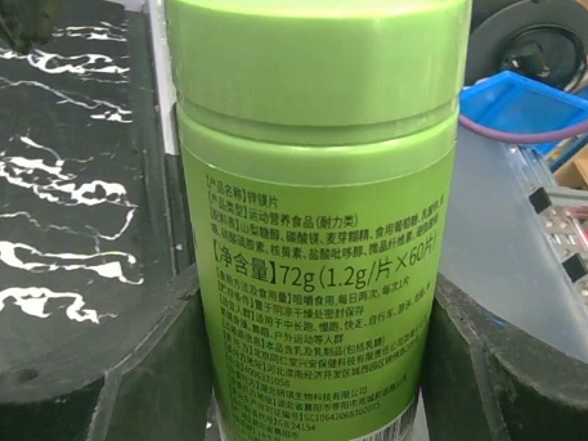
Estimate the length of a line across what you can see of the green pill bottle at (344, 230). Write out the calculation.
True size ≈ 4.3 cm
Edge pixels: (193, 230), (443, 230)
Size in the image = 443 − 193 = 250 px
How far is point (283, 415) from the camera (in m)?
0.107
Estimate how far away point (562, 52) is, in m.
0.776
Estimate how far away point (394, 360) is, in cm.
10.5
